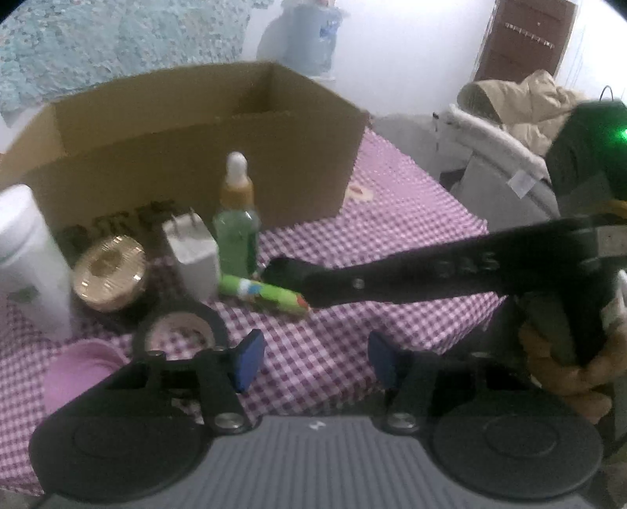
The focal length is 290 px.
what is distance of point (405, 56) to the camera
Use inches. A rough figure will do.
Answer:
About 64 inches from the camera.
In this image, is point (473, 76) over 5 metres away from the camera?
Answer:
no
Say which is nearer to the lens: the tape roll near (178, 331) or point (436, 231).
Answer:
The closer one is the tape roll near (178, 331).
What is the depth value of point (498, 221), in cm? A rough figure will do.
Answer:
About 62 centimetres.
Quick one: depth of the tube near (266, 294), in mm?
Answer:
I'd estimate 201 millimetres.
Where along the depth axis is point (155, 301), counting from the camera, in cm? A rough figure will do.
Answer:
The camera is 19 centimetres from point (155, 301).
